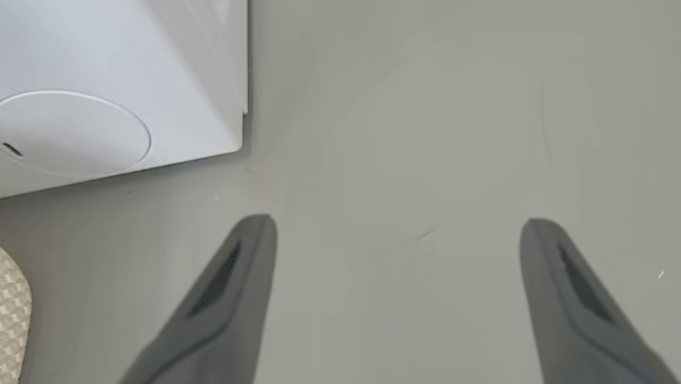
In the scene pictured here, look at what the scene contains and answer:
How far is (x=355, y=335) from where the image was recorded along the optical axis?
0.387m

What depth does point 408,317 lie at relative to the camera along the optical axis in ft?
1.260

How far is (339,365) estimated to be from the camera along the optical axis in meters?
0.381

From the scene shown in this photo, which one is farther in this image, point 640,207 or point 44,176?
point 44,176

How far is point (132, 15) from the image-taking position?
0.328 m

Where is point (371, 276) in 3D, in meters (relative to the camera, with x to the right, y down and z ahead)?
(0.021, 0.054, 0.401)

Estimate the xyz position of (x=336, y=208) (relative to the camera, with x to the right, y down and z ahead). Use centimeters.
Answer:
(-0.2, 1.1, 43.0)

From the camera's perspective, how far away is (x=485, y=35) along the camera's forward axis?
46.9cm

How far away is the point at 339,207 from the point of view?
1.413ft

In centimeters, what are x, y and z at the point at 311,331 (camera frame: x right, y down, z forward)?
(-1.7, 8.7, 39.5)

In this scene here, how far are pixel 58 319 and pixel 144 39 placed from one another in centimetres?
21.5

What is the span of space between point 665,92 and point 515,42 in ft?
0.373

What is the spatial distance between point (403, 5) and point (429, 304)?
255mm

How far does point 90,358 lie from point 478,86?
328 mm

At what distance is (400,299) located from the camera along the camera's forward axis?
0.390 meters

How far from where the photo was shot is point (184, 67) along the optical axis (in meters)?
0.371

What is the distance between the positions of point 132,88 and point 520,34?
285 millimetres

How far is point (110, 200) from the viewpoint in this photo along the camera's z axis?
1.573 feet

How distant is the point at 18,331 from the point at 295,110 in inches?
9.46
